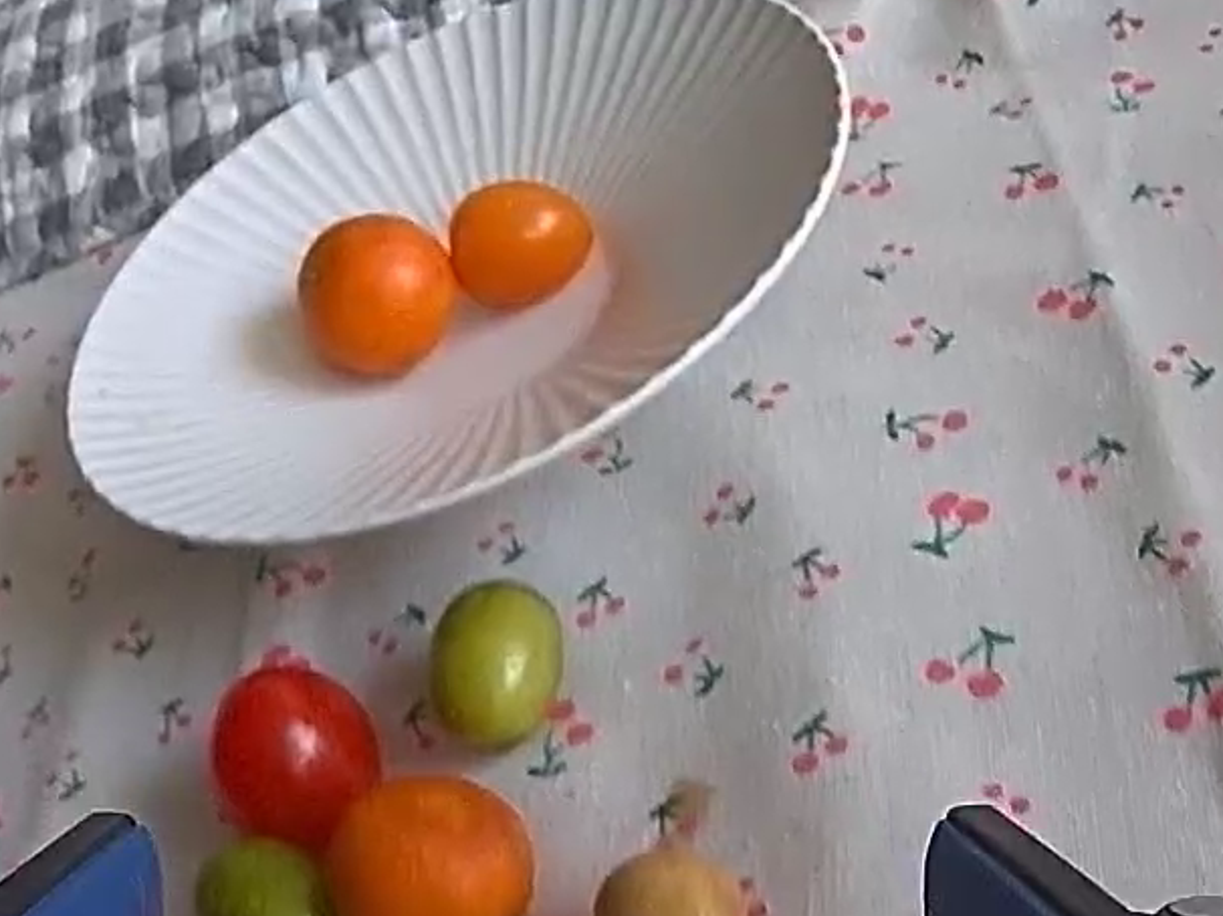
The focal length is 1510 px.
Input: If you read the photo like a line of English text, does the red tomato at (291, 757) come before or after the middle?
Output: Before.
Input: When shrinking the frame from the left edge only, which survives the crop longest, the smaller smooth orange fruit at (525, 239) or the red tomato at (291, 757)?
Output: The smaller smooth orange fruit.
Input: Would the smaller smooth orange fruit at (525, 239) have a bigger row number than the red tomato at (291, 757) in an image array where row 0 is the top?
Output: No.
